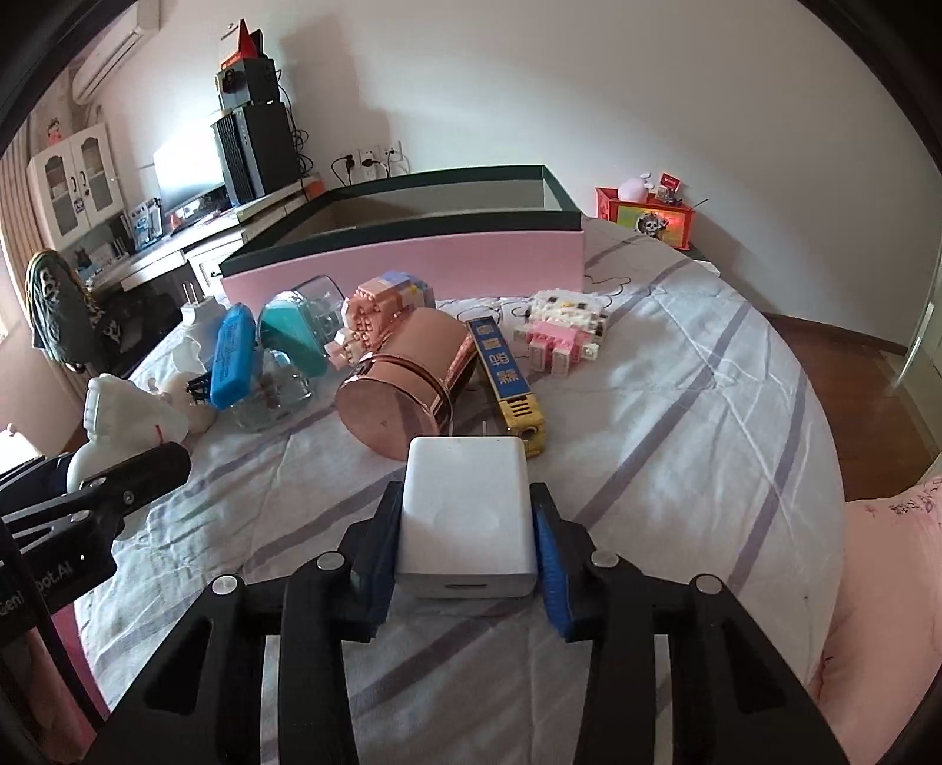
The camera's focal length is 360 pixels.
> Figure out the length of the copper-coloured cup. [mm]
64 mm
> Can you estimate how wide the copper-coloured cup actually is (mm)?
40 mm
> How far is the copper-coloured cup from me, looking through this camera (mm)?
124 mm
